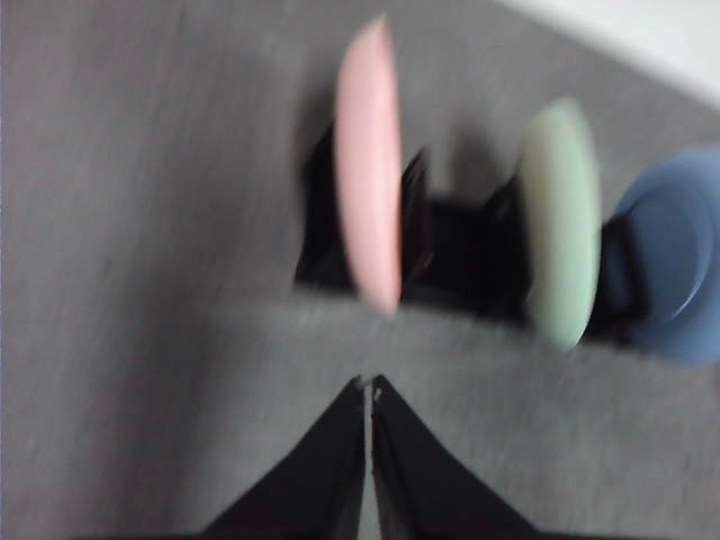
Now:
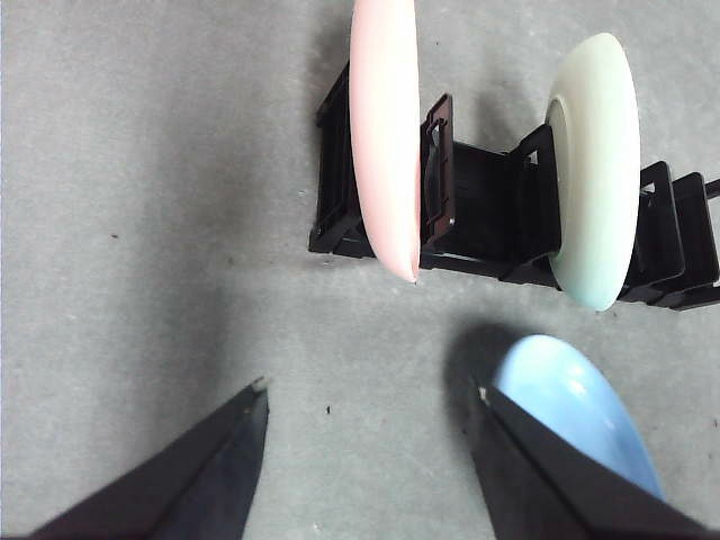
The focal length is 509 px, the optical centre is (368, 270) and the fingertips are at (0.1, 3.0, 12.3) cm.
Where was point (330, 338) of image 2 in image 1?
[313, 365]
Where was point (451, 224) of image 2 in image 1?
[429, 265]
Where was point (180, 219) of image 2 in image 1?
[172, 251]
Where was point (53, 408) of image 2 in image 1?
[39, 421]
